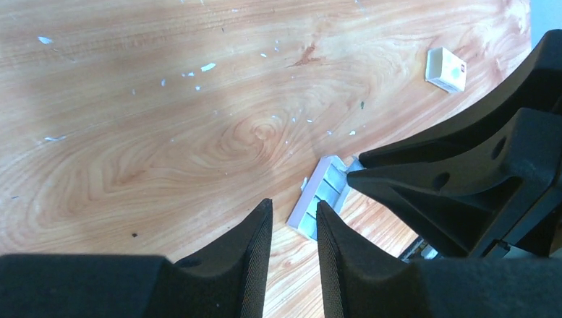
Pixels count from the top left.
- proximity winner pixel 379,263 vs pixel 278,34: pixel 379,263
- proximity winner pixel 351,11 vs pixel 478,236: pixel 478,236
- proximity winner pixel 395,122 vs pixel 4,40: pixel 4,40
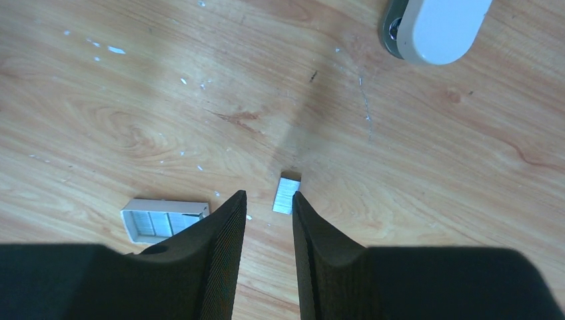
- proximity winner pixel 28,144 vs pixel 68,21: pixel 68,21
- proximity winner pixel 89,149 vs pixel 116,268: pixel 116,268
- proximity winner pixel 436,231 vs pixel 218,241: pixel 218,241
